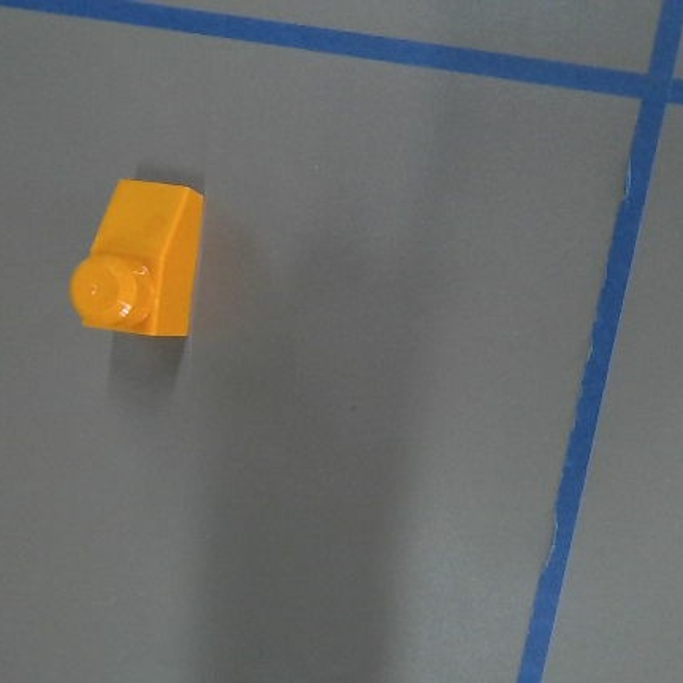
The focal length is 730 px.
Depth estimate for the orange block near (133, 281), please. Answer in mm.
Somewhere near 280mm.

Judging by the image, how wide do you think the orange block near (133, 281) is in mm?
Just about 46mm.

